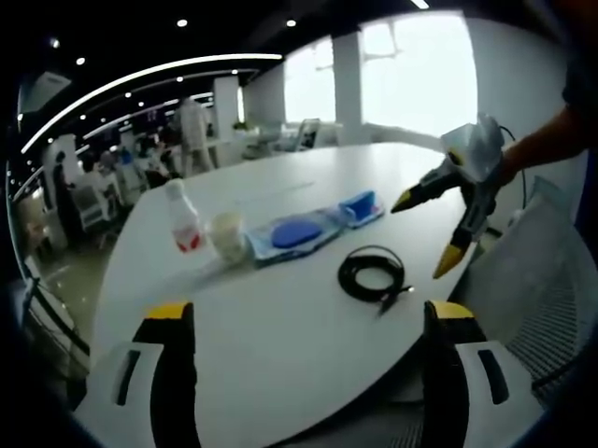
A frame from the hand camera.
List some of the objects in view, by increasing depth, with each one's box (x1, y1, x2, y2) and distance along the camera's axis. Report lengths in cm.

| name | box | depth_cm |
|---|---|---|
| clear plastic bottle | [164, 179, 205, 253] | 27.1 |
| beige cup | [206, 212, 247, 265] | 30.5 |
| coiled black cable | [337, 245, 412, 315] | 33.2 |
| blue plastic package | [248, 190, 385, 267] | 40.3 |
| white office chair | [313, 123, 343, 148] | 243.1 |
| white office chair | [292, 119, 321, 152] | 266.6 |

